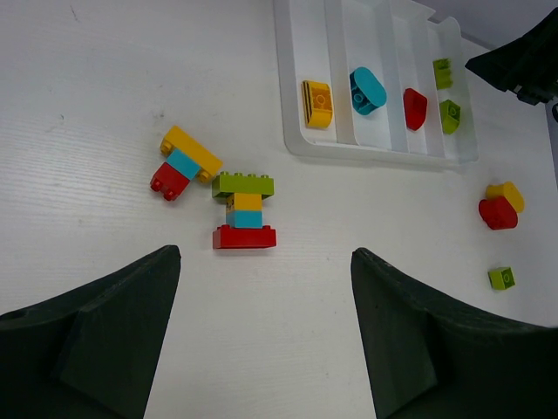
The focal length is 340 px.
depth of the red rounded brick located at [494, 213]
In millimetres, please. Reply in plain English.
From the look of it, the red rounded brick located at [494, 213] is 571mm from the camera.
Quick one: the cyan rounded brick located at [368, 90] nearer the lens than the yellow rounded brick located at [507, 194]?
yes
Between the yellow-orange brick located at [317, 103] and the small green cube located at [500, 278], which is further from where the shot was taken? Reply in plain English.
As for the small green cube located at [500, 278] and the yellow-orange brick located at [317, 103], the farther away is the small green cube.
Which object lies further away from the lens, the spot at pixel [300, 188] or the spot at pixel [355, 55]? Reply in plain English.
Between the spot at pixel [300, 188] and the spot at pixel [355, 55], the object deeper in the scene is the spot at pixel [355, 55].
Estimate how far from the lens the spot at pixel [74, 151] is. In millimetres, please. Reply in plain English.
The z-distance from the camera to the spot at pixel [74, 151] is 328mm.
